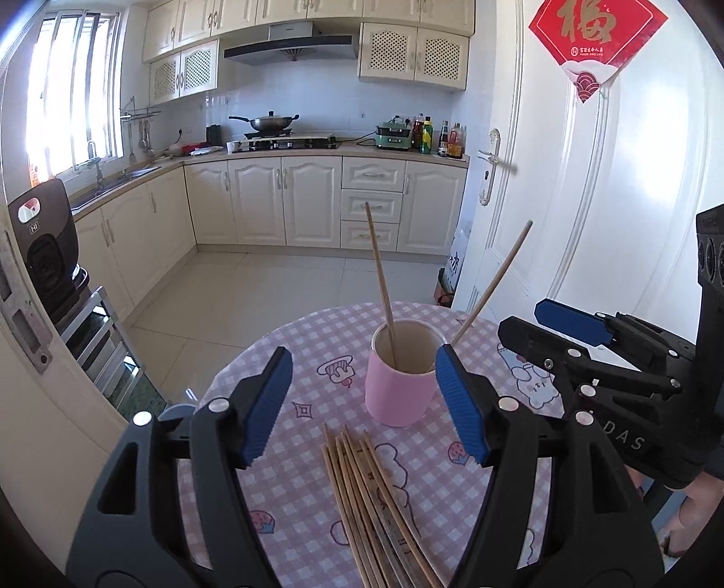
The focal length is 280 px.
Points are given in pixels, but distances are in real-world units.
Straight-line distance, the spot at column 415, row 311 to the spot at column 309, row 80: 213.2 cm.
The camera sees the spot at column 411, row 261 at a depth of 203.2 cm.
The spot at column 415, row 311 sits 48.3 cm from the camera.
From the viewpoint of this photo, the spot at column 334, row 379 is 35.5 cm away.
